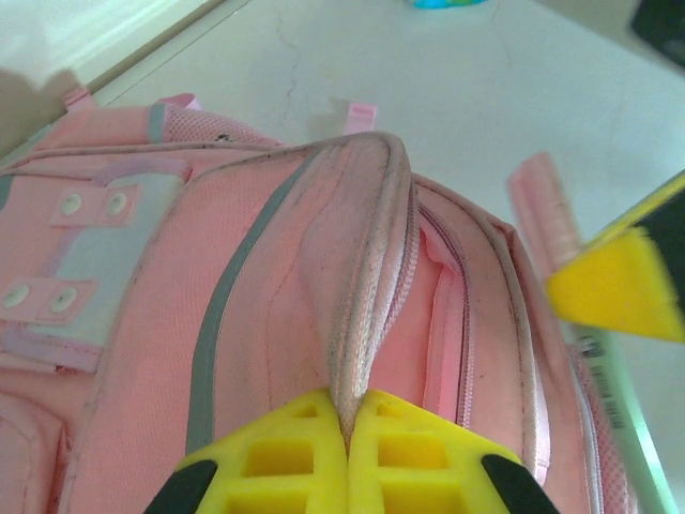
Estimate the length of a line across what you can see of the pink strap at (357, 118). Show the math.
True size ~ 2.7 cm
Edge pixels: (347, 118), (375, 118)
Size in pixels = 375 - 347 = 28 px
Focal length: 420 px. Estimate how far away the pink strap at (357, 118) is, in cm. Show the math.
Depth = focal length * true size / size in pixels = 420 * 2.7 / 28 = 40.5 cm
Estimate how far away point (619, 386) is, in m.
0.136
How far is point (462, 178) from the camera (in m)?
0.379
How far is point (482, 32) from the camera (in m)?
0.457
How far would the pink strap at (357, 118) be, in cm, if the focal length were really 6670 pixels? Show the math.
Depth = focal length * true size / size in pixels = 6670 * 2.7 / 28 = 643.2 cm
